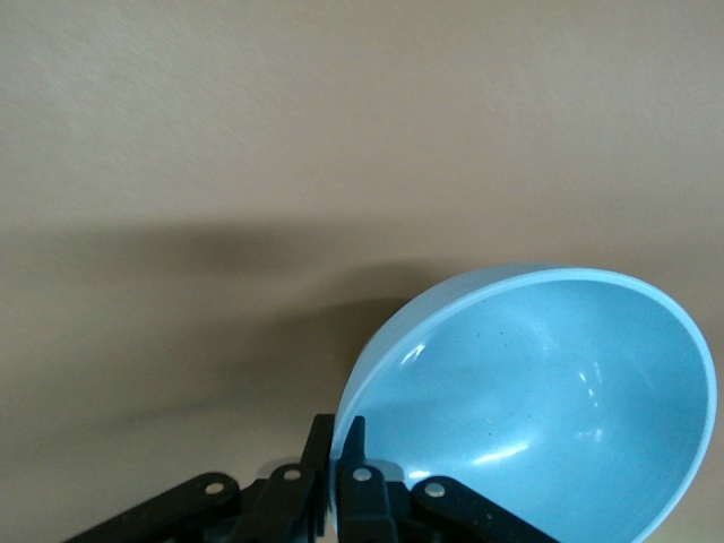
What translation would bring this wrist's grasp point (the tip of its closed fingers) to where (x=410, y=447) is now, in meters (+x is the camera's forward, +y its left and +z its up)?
(0.010, -0.028, -0.006)

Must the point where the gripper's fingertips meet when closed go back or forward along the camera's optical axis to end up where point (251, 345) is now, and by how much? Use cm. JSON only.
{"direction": "forward", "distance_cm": 8.1}

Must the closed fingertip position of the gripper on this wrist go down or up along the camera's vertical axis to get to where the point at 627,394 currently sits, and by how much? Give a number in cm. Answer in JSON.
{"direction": "up", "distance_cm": 2.1}

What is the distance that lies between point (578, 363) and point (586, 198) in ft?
0.611

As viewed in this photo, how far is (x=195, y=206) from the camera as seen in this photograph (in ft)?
0.713

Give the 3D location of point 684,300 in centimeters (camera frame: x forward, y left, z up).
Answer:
(37.6, -27.7, -2.1)

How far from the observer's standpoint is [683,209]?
13.73 inches

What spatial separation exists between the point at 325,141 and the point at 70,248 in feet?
0.437

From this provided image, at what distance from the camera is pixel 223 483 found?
0.112 metres

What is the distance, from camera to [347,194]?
24.5cm

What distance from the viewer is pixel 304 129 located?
0.748 ft

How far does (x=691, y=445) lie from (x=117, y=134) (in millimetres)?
254

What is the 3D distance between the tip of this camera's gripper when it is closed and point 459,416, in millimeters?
51

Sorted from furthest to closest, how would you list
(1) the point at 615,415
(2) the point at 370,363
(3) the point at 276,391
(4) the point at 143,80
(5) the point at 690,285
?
(5) the point at 690,285
(3) the point at 276,391
(4) the point at 143,80
(1) the point at 615,415
(2) the point at 370,363

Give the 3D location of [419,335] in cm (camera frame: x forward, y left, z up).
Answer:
(12.1, -1.5, -1.6)

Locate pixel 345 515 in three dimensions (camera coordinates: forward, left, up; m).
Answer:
(0.094, 0.004, -0.052)

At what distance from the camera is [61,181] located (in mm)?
194

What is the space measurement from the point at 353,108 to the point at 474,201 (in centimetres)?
9.6

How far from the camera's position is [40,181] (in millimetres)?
192

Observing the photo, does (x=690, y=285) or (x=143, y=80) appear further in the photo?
(x=690, y=285)

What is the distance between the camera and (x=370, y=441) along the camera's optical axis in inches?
6.64

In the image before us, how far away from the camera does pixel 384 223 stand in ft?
0.844

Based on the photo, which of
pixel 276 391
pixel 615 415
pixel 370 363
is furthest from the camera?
pixel 276 391

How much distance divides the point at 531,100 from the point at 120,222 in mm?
245

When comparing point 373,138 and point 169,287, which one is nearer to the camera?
point 169,287

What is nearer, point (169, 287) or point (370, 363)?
point (370, 363)

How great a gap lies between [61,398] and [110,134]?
0.131 metres
